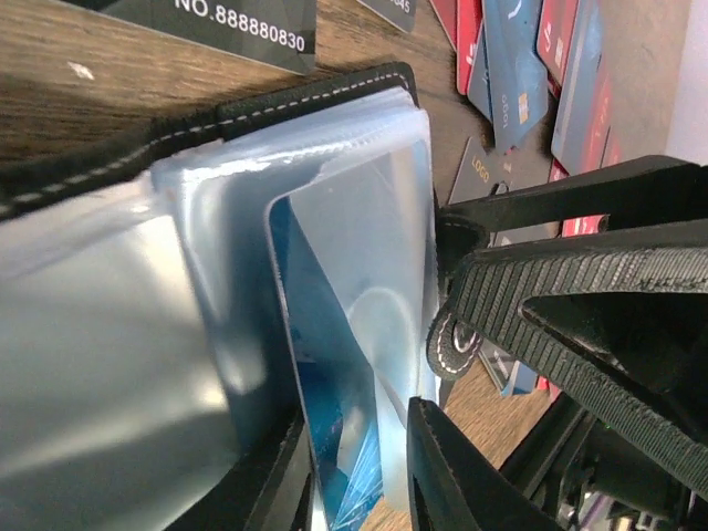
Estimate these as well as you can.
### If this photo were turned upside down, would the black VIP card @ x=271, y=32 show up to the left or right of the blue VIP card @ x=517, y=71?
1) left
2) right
2)

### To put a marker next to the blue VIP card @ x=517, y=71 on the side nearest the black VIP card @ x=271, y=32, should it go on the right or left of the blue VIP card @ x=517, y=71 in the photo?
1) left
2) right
1)

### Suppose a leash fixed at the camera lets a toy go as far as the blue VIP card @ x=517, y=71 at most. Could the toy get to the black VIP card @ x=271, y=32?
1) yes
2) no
1)

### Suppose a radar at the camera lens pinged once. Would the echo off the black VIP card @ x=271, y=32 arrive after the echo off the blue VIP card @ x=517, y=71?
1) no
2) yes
1)

